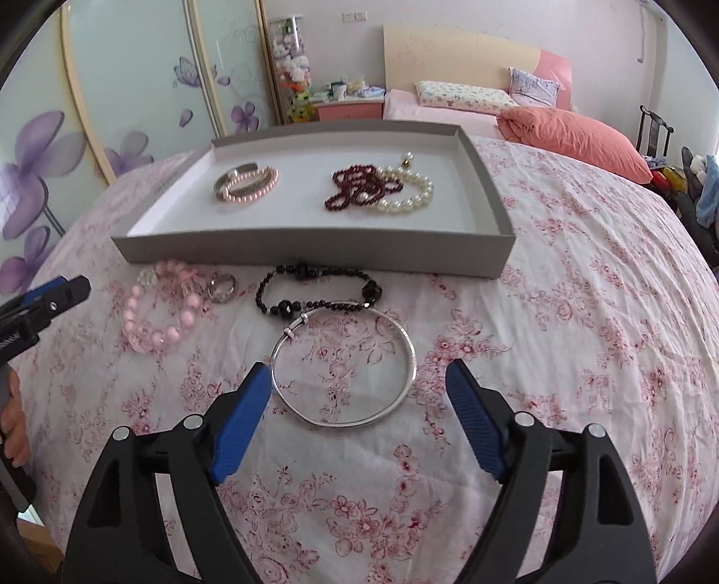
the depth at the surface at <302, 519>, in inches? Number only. 3.4
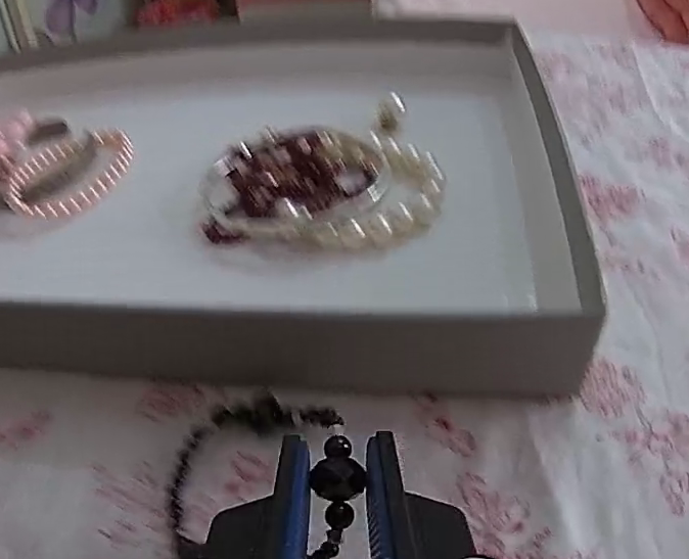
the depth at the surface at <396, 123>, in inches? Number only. 10.7
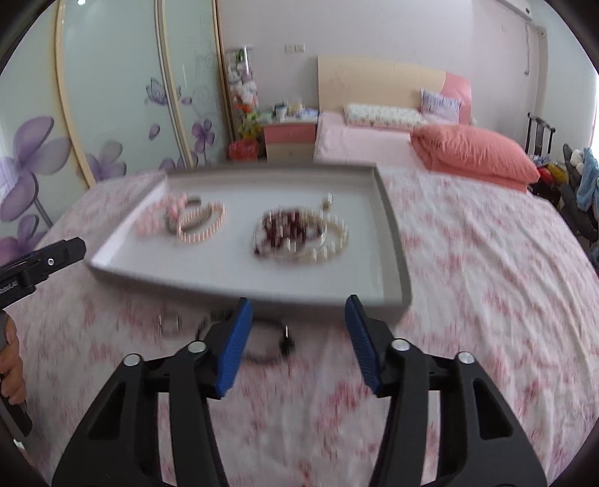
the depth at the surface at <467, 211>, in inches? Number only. 9.9
